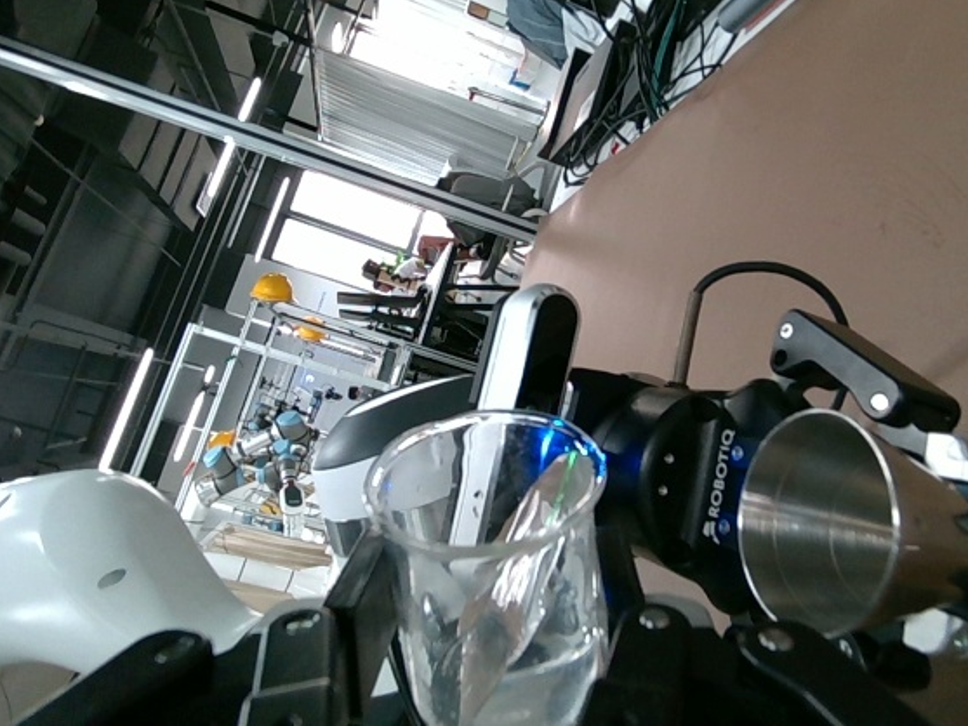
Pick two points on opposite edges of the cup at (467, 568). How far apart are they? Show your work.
Real size ~ 4.2 cm
Edges: (395, 568), (598, 568)
Apparent size = 598 - 395 = 203 px
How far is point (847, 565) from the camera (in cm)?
16.3
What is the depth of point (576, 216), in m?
1.114
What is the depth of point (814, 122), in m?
0.505
